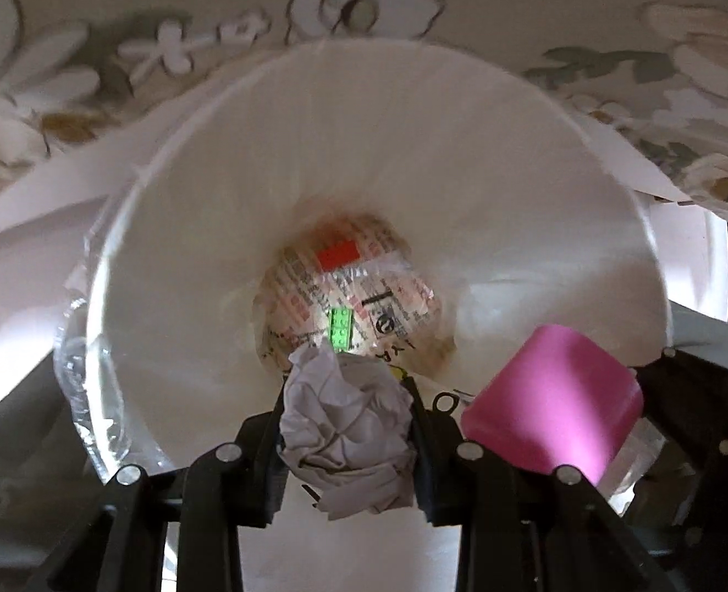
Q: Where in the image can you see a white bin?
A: (463, 129)
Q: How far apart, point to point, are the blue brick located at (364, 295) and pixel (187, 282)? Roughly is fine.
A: not in this picture
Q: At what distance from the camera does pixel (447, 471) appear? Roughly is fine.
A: 72 mm
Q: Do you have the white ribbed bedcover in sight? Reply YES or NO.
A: NO
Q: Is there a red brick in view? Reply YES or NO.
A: YES
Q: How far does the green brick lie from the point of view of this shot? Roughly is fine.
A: 352 mm
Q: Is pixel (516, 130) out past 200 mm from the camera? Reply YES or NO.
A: NO
